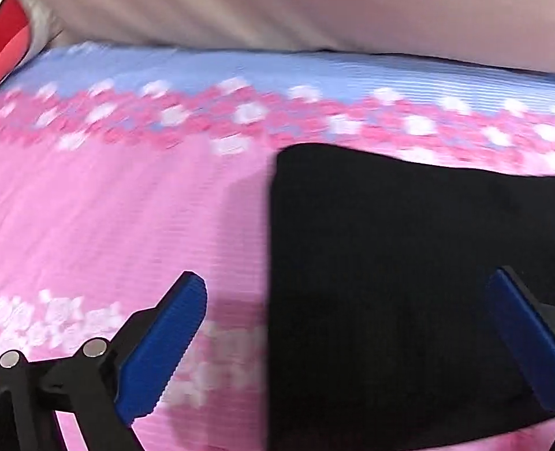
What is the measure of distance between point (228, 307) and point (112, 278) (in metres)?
0.095

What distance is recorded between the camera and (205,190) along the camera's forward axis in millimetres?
307

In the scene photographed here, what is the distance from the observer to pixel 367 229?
0.258 meters

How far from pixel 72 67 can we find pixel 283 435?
541 mm

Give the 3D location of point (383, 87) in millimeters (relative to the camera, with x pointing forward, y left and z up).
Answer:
(404, -129, 171)

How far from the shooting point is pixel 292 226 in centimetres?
26.2

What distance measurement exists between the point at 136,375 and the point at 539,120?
1.683 ft

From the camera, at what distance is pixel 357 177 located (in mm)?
281

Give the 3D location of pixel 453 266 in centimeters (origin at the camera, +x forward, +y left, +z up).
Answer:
(23.6, -12.6, -3.3)

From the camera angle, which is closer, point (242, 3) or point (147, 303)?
point (147, 303)

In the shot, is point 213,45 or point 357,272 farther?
point 213,45

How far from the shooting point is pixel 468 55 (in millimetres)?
378

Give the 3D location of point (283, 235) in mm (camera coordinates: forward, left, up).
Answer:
(259, -4, -7)

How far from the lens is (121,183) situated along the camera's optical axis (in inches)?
12.28

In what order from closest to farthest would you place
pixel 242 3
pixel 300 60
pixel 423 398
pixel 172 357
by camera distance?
pixel 172 357
pixel 423 398
pixel 242 3
pixel 300 60

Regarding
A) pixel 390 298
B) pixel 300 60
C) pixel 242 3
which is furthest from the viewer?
pixel 300 60

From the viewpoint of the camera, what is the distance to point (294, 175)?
283 millimetres

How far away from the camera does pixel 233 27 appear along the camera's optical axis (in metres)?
0.410

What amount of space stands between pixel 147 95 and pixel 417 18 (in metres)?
0.334

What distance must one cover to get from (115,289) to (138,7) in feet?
1.205

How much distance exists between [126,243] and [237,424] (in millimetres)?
161

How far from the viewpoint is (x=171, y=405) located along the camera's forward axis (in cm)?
20.0

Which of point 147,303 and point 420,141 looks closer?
point 147,303
